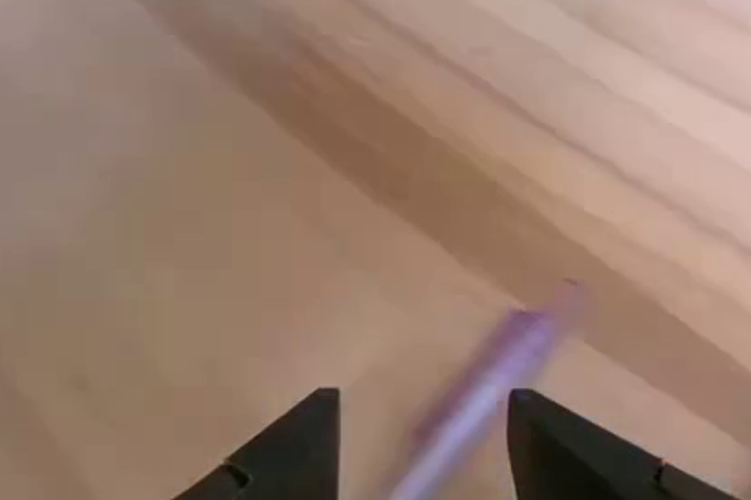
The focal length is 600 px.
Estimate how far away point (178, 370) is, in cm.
17.0
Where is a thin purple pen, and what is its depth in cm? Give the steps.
Location: (502, 370)
Endpoints: (421, 432), (461, 464)
Apparent size = √((461 − 421)² + (464 − 432)²) = 51 px
Physical size ≈ 1.3 cm
Distance from the camera = focal length × physical size ÷ apparent size = 600 × 1.3 ÷ 51 = 15.3 cm
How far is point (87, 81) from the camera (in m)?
0.217
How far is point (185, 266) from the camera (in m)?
0.182
